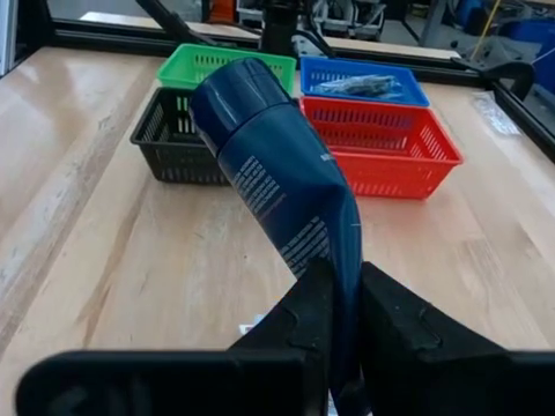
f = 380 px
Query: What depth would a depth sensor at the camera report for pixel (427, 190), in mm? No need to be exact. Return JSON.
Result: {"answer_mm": 367}
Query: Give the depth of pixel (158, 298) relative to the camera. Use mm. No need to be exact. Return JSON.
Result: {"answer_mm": 274}
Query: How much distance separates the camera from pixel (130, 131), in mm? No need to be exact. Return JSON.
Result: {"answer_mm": 433}
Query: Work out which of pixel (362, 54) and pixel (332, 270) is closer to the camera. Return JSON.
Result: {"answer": "pixel (332, 270)"}
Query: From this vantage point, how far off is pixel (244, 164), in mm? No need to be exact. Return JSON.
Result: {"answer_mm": 101}
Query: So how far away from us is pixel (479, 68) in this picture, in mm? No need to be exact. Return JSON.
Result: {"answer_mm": 628}
